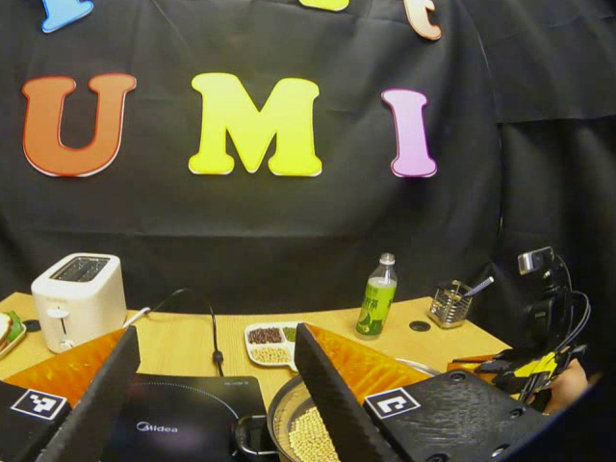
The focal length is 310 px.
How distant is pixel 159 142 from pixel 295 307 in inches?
23.15

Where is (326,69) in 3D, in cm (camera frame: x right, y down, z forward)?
(7.5, -46.7, 70.7)

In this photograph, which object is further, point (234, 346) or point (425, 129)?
point (425, 129)

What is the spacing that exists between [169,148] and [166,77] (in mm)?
201

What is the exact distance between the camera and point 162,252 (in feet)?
2.148

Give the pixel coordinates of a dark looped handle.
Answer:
[250, 436]

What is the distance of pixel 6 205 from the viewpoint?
0.476 metres

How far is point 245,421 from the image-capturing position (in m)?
0.291

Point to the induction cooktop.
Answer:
(178, 443)

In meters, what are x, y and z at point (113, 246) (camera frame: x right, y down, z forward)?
(-0.444, 0.053, 0.609)

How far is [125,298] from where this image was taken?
2.126 feet

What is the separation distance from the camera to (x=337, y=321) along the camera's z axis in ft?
2.197

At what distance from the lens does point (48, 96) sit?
46.2 cm

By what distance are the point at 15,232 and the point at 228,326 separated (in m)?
0.591

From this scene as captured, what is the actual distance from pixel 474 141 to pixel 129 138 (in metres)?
0.973

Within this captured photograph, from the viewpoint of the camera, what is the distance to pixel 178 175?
626mm

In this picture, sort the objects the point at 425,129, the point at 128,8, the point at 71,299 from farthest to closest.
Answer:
the point at 425,129, the point at 128,8, the point at 71,299

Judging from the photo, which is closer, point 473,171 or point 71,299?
point 71,299

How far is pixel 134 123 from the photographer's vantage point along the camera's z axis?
1.858 ft
